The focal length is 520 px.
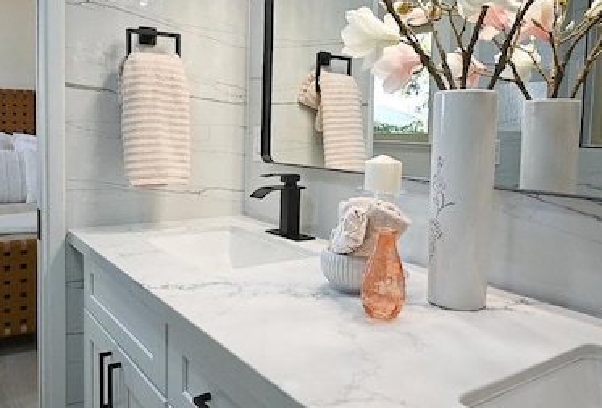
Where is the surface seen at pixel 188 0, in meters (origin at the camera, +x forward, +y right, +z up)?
(1.66, -0.37, 0.67)

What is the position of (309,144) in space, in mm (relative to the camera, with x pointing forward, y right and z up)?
(1609, 23, 188)

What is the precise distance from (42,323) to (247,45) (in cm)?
111

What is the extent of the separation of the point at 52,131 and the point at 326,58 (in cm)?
83

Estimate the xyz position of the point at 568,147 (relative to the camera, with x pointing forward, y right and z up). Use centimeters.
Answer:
(95, 48, 10)

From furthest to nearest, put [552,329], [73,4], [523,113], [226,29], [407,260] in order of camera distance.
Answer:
[226,29] → [73,4] → [407,260] → [523,113] → [552,329]

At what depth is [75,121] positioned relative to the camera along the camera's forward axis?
1525 mm

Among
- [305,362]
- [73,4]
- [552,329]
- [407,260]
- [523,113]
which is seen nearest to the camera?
[305,362]

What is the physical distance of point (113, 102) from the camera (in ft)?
5.20

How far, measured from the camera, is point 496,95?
2.84ft

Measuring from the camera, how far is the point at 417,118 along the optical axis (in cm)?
127

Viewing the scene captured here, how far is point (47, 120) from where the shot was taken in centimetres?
148

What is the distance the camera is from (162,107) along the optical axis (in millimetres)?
1527

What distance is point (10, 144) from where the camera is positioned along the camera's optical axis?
4.13 meters

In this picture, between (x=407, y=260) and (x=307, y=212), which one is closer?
(x=407, y=260)

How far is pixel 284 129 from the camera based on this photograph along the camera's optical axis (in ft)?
5.56

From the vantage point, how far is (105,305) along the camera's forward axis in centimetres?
133

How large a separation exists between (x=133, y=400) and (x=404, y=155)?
0.84m

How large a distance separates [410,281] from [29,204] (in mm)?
3321

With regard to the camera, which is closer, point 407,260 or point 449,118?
point 449,118

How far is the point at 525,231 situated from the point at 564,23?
1.26 ft

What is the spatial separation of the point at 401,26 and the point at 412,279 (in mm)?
505

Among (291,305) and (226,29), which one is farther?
(226,29)
